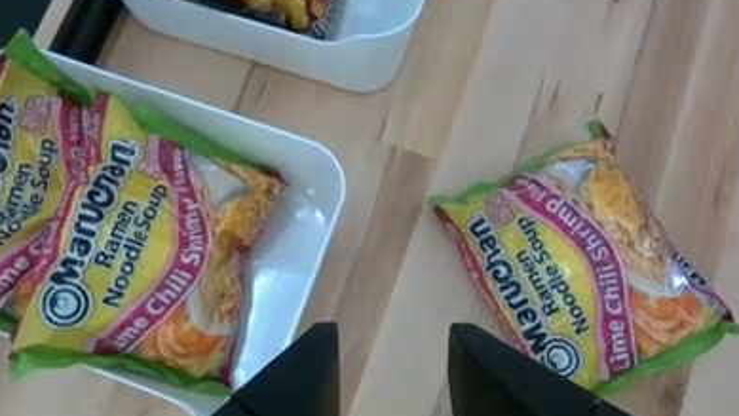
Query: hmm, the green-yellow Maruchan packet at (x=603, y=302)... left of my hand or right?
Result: right
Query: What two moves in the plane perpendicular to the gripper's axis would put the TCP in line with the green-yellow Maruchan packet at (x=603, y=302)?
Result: right: 128 mm / down: 82 mm
